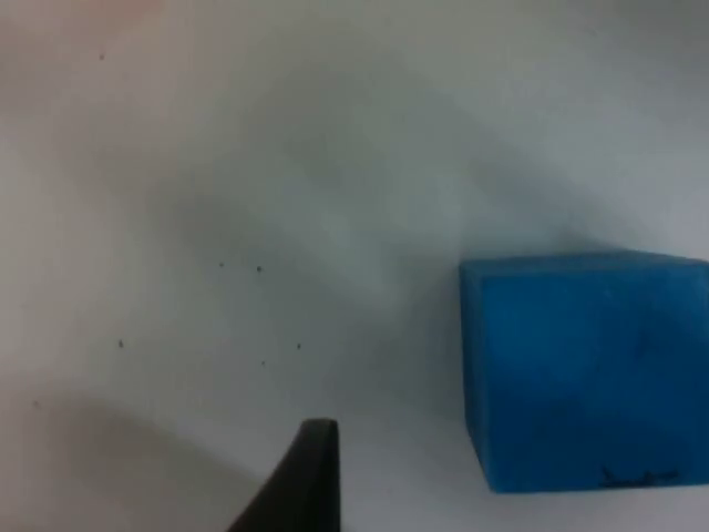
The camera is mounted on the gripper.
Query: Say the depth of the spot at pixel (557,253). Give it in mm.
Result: ~194 mm
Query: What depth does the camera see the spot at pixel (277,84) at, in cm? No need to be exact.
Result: ~19 cm
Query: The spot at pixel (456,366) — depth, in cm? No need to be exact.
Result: ~20 cm
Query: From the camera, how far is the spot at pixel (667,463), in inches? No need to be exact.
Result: ~6 in
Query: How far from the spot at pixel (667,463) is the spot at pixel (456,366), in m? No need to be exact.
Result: ~0.06 m
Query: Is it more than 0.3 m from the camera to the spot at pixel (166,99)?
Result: no
